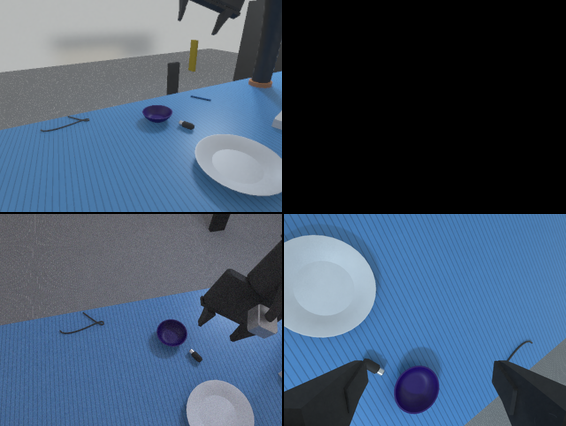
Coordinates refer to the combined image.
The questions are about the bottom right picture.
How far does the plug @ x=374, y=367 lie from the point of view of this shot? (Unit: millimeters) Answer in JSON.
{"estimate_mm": 319}
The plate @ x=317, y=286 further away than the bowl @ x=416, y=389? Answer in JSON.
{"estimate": false}
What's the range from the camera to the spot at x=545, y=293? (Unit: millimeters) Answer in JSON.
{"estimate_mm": 508}
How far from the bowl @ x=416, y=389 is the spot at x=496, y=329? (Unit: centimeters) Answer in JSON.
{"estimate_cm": 24.2}
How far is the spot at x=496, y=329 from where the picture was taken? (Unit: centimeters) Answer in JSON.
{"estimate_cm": 44.2}
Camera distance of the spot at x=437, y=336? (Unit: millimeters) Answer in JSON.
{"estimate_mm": 385}
